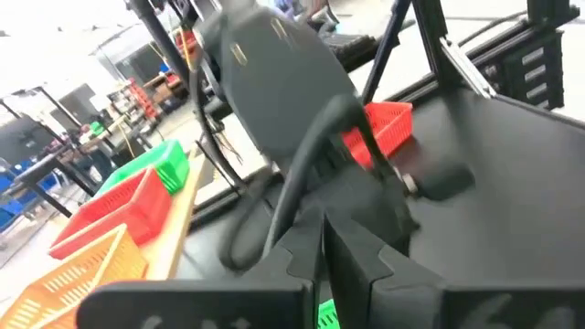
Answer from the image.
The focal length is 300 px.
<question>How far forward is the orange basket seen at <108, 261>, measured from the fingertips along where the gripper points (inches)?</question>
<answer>about 5.9 inches</answer>
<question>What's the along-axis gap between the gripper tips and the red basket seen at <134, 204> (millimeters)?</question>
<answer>about 259 millimeters</answer>
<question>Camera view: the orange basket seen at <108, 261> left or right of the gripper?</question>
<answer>left</answer>
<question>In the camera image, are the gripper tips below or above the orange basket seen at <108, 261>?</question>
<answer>above</answer>
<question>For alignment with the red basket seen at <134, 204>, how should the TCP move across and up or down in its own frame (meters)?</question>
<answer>left by 0.227 meters / down by 0.127 meters</answer>
